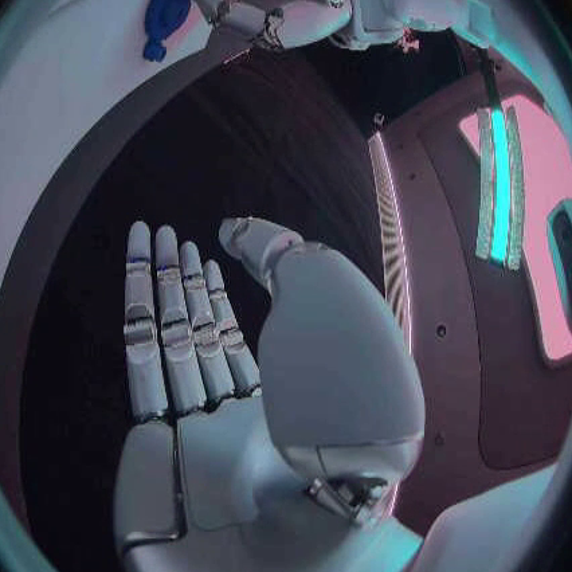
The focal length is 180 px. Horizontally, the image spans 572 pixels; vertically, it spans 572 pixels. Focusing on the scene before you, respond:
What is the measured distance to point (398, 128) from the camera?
2.203m

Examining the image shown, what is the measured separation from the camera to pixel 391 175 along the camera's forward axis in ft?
7.275

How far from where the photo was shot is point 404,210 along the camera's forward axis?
1.969 m

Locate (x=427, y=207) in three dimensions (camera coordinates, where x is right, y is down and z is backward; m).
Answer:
(1.649, -0.722, -1.682)

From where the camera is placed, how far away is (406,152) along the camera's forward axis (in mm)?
2043

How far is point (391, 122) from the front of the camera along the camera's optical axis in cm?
232.4

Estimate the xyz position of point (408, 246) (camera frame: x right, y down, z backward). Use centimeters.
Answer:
(144.1, -37.0, -184.8)

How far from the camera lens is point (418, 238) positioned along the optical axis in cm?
175.9

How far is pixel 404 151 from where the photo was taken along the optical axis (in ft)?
6.772

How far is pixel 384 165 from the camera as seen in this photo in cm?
234.5

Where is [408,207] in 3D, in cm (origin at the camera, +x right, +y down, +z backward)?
(155.2, -78.4, -192.5)

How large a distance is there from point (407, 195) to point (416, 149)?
24.56 inches

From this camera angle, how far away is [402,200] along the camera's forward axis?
2.019m
